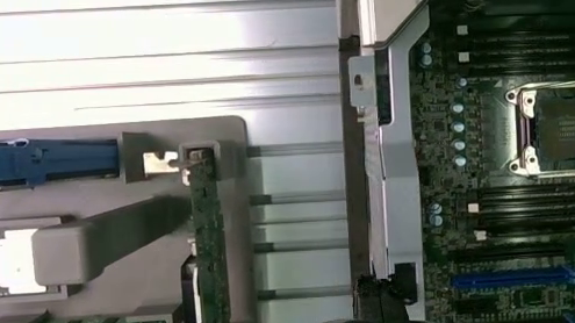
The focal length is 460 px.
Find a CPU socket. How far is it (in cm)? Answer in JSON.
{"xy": [568, 124], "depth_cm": 36.1}
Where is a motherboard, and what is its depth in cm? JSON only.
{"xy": [570, 149], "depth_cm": 36.2}
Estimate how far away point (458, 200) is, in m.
0.361
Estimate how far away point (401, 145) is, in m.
0.223
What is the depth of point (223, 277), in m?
0.347
